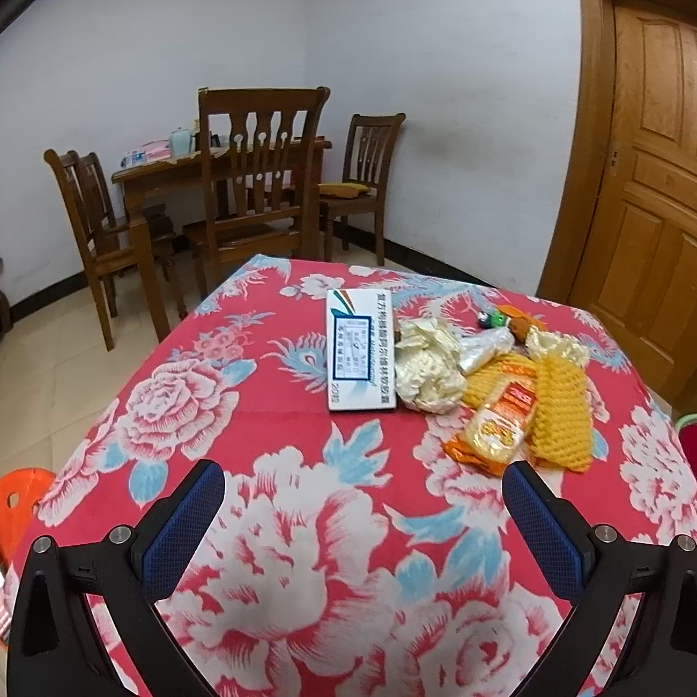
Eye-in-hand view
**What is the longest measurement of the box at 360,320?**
Roughly 9.0 centimeters

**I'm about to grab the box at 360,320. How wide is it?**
Roughly 5.0 centimeters

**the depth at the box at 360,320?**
Roughly 24.5 centimeters

